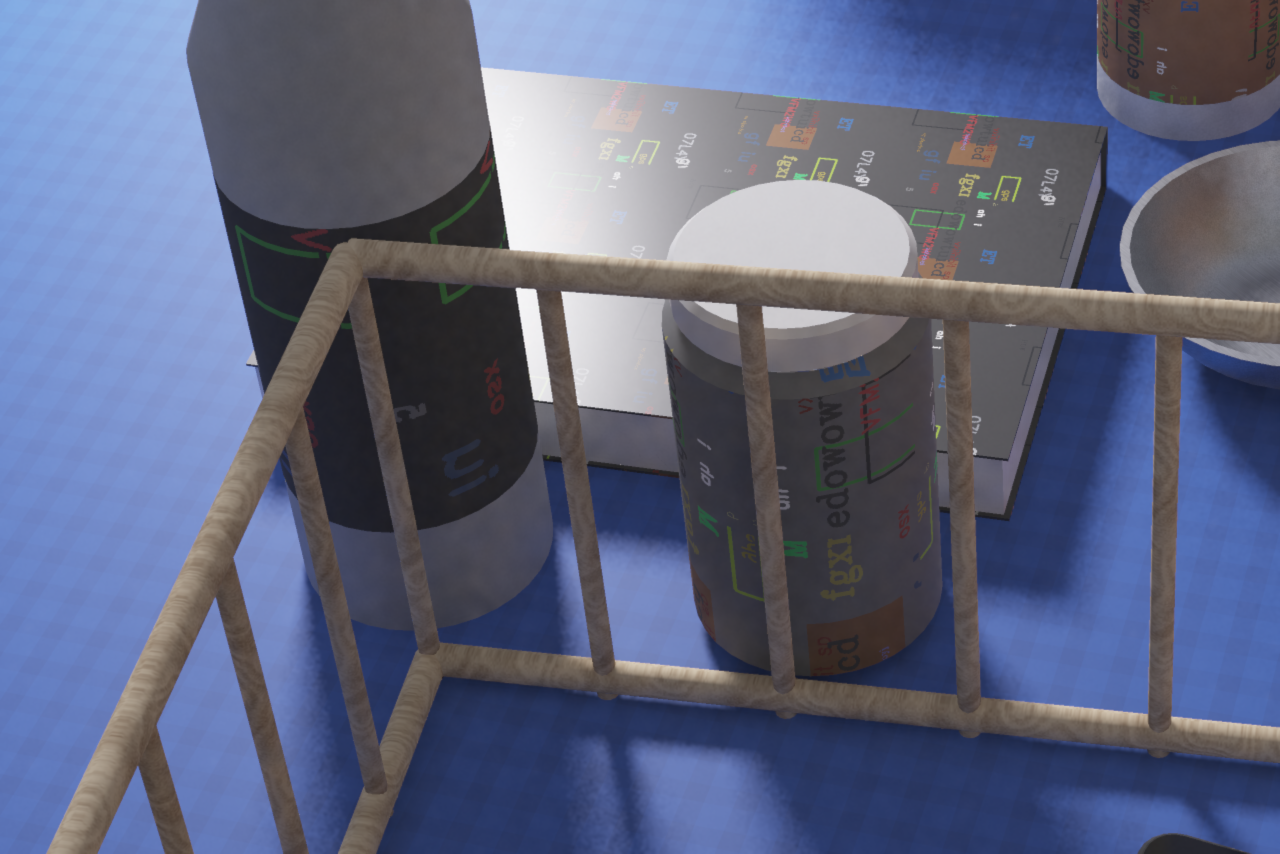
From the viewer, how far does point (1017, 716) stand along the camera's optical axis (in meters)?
0.840

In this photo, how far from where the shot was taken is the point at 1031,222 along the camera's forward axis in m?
0.977

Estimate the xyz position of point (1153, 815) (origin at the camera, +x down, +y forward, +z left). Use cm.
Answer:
(10.4, 82.3, -13.8)

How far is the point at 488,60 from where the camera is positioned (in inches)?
44.00

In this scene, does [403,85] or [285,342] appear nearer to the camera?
[403,85]

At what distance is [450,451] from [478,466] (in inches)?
0.50

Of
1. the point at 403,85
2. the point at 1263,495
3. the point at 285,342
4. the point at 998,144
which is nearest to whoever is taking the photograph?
the point at 403,85

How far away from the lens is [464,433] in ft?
2.819

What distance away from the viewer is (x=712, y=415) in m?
0.812

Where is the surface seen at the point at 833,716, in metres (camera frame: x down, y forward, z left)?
(0.081, 0.855, -0.054)

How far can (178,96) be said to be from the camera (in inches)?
44.07

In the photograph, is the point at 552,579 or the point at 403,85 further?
the point at 552,579

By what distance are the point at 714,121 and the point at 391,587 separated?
22.8cm

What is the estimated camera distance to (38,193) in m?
1.083

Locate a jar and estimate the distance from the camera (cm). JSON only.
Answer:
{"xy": [822, 432], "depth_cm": 80.4}

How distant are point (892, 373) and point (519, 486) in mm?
137

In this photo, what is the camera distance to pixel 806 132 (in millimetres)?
1024

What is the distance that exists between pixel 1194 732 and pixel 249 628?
26.5 centimetres
